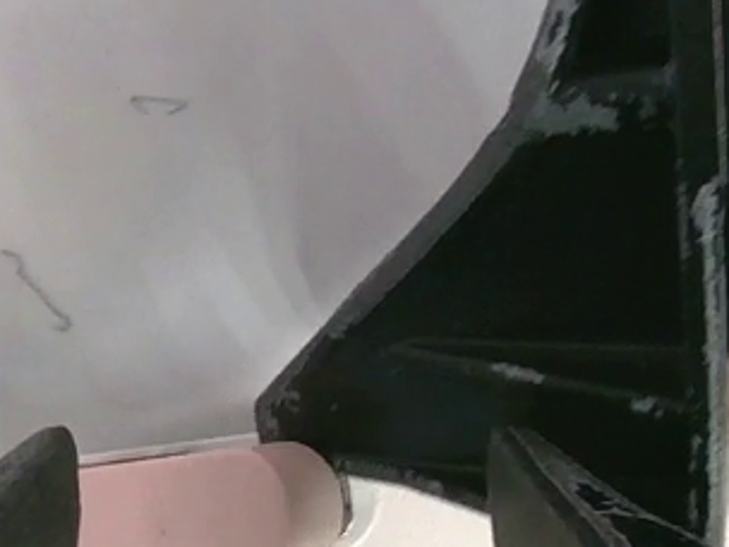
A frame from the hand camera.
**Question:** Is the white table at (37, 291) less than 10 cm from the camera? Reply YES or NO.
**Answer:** NO.

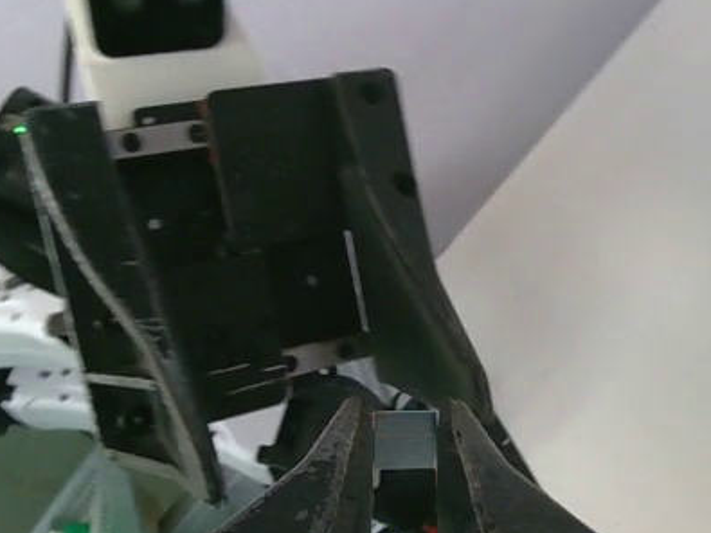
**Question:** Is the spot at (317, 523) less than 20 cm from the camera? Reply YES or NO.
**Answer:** YES.

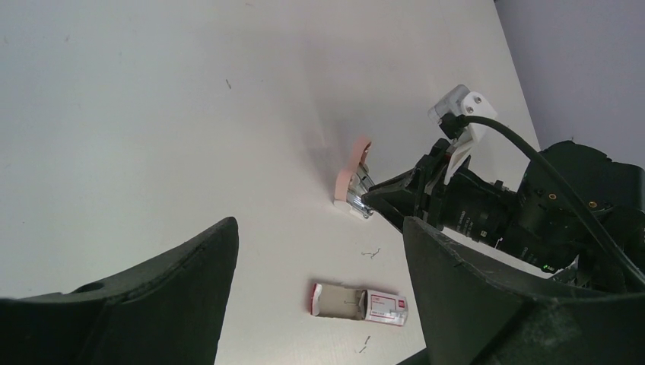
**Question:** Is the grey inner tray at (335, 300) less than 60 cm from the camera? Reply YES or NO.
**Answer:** YES.

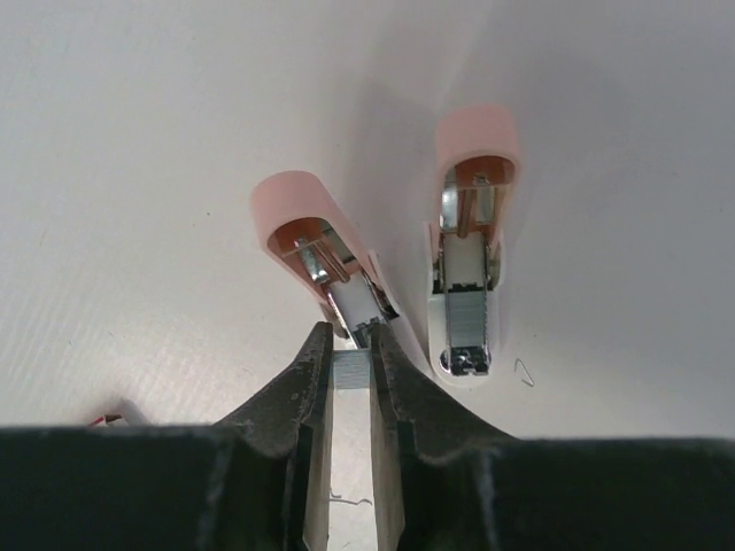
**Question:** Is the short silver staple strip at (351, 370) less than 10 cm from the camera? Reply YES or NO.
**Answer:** NO.

